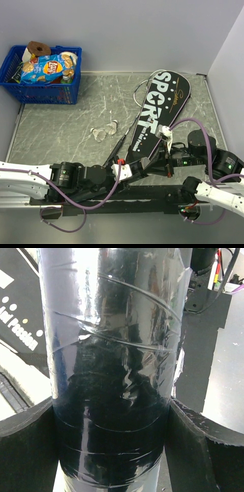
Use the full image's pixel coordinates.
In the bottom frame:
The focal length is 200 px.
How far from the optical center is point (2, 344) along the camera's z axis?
340 millimetres

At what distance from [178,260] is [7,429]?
93 millimetres

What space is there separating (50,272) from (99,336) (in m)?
0.03

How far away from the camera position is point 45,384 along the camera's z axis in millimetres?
340

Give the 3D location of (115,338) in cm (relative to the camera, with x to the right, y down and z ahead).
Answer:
(-0.3, -1.3, 8.0)

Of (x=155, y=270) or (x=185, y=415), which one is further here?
(x=185, y=415)

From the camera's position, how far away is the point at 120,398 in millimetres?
89

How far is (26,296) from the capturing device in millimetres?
344

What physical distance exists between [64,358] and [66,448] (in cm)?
5.0

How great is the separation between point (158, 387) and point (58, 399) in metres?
0.05

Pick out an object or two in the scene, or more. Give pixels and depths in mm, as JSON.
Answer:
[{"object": "long dark tube", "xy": [114, 325], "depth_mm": 78}]

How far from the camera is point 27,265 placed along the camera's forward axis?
1.194 feet

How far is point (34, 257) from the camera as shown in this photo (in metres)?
0.40

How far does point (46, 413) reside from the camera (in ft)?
0.32

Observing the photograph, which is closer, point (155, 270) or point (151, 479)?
point (155, 270)

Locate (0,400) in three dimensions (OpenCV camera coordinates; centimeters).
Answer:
(-21.0, 5.3, 34.0)

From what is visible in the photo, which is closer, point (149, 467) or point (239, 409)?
point (149, 467)

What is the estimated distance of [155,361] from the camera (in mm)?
90
